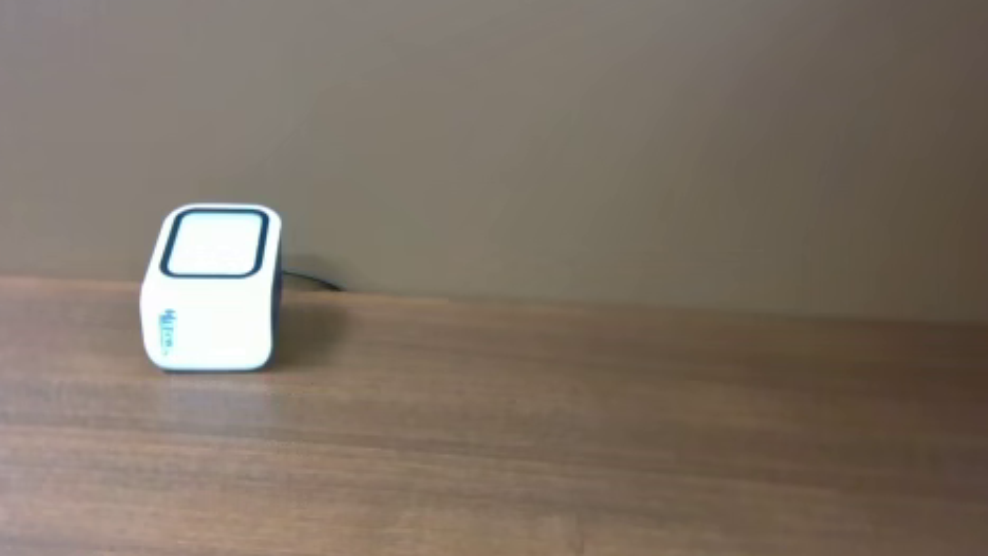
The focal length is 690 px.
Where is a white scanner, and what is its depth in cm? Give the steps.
Position in the image: (210, 282)
Edges: (142, 286), (280, 286)
Size in pixels = 280 - 142 = 138 px
True size ≈ 9.4 cm
Distance from the camera = focal length * true size / size in pixels = 690 * 9.4 / 138 = 47.0 cm
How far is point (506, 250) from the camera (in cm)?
61.5
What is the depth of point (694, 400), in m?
0.489
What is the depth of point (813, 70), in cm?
53.5
